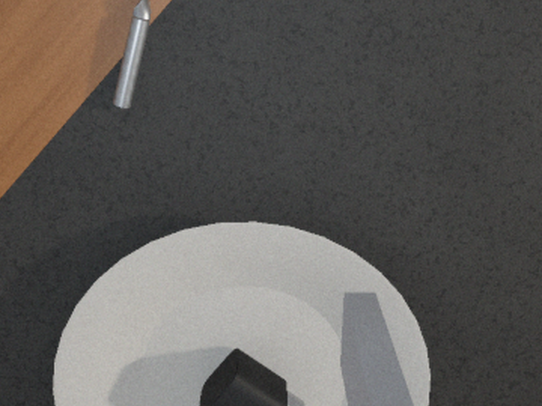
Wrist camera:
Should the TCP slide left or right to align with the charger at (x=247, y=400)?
right

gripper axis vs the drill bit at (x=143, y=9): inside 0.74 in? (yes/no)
no

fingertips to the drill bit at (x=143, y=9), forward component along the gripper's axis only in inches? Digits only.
10.1

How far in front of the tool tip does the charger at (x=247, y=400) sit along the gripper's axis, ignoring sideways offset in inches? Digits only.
8.7

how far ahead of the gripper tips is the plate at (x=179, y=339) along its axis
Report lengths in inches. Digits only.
10.2

